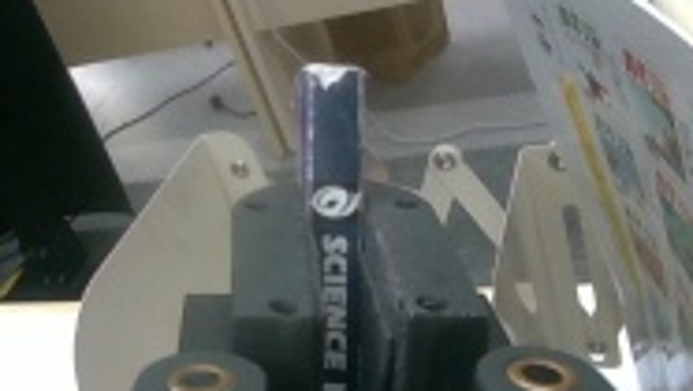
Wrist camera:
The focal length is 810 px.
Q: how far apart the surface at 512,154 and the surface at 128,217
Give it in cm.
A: 86.7cm.
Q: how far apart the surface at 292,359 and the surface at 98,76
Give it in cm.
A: 280.4cm.
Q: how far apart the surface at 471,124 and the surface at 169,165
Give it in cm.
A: 78.3cm.
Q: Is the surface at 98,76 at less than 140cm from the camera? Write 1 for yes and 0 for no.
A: 0
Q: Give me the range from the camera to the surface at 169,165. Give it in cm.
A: 209.1cm.
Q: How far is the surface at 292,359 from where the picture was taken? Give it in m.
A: 0.078m.
